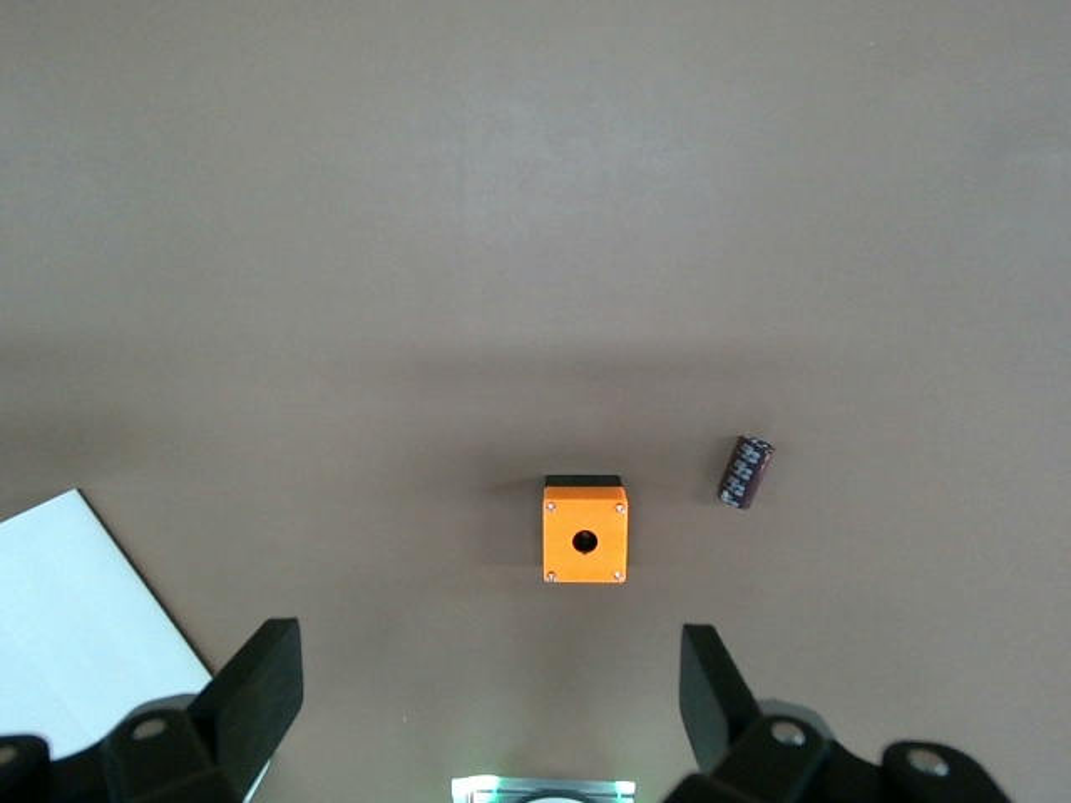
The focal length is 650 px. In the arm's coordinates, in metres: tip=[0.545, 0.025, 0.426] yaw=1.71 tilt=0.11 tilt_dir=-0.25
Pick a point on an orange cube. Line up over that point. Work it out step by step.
Orange cube: at (584, 531)
Going straight down, the gripper lands at: (542, 368)
Gap right in the image ≈ 0.037 m
Gap up in the image ≈ -0.133 m
Image right, in the arm's axes = (cos(yaw), sin(yaw)) = (cos(1.71), sin(1.71)) = (-0.139, 0.990)
Image up, in the arm's axes = (-sin(yaw), cos(yaw)) = (-0.990, -0.139)
Move = gap right × image right + gap up × image up = 0.037 × (-0.139, 0.990) + (-0.133) × (-0.990, -0.139) = (0.127, 0.055) m
Goal = tip + move = (0.545, 0.025) + (0.127, 0.055) = (0.672, 0.080) m
Length of the move = √(0.127² + 0.055²) = 0.138 m
Lined up already (within 0.02 m)? 0.138 ≥ 0.02, so no
